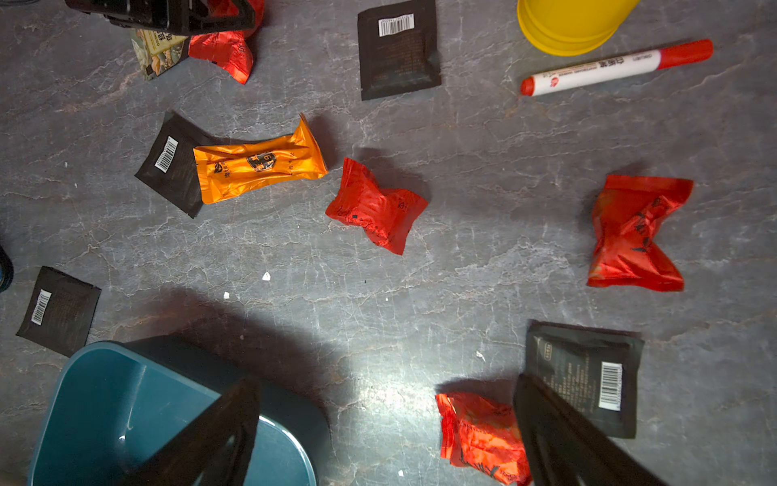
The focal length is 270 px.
Q: Sideways bump of the red foil pouch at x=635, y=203 with the gripper: leading edge is left or right, camera view?
A: Right.
Q: Scanning the photo bottom row first and moving up, which gets encountered earlier, the red foil pouch or the black packet at x=584, y=361?
A: The black packet.
Q: Which direction, right or left, do you sweep the black packet at x=584, y=361 to get it farther from the gripper, as the camera sees it?
A: Right.
